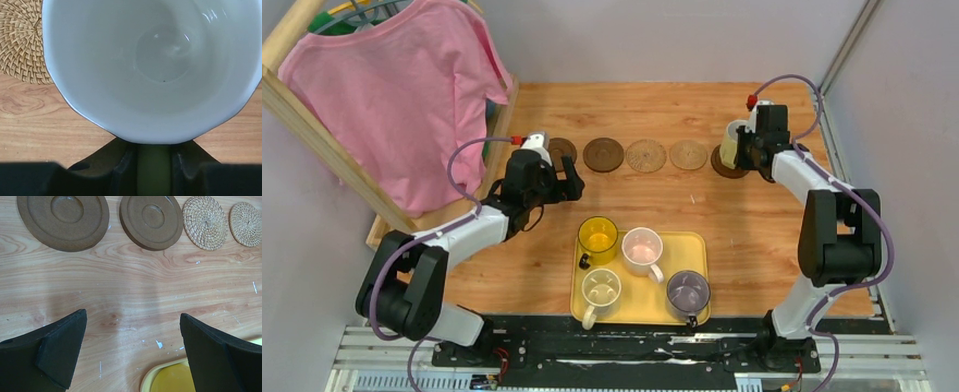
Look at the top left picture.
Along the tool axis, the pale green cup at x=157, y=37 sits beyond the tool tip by 1.3cm.
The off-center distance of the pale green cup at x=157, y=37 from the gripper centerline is 0.2cm to the right.
